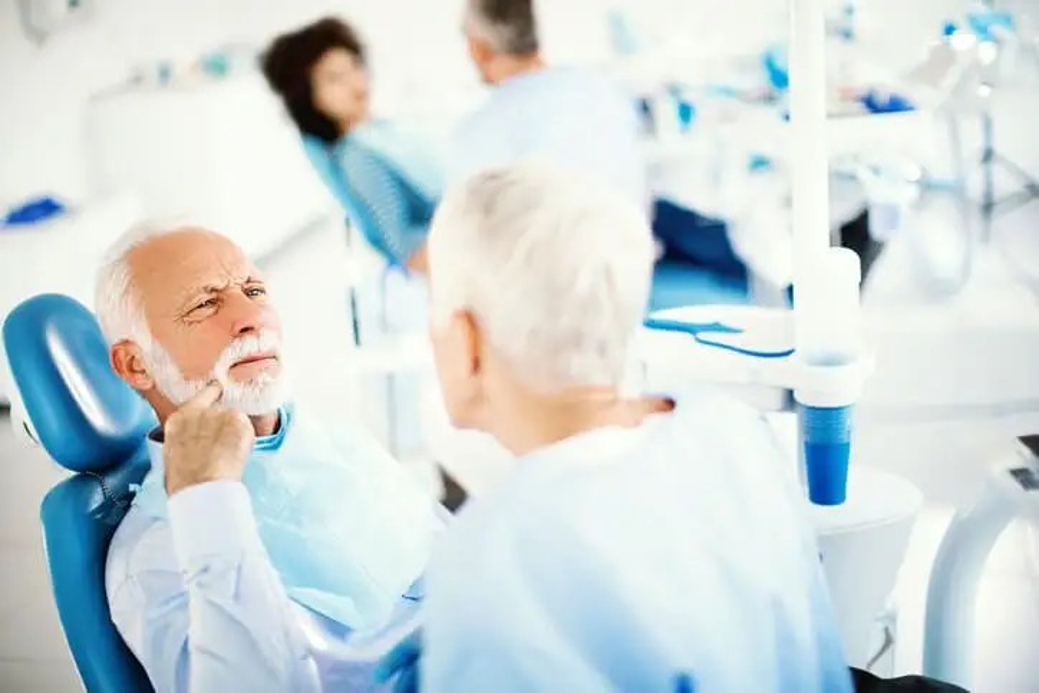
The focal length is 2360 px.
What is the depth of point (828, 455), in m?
2.74
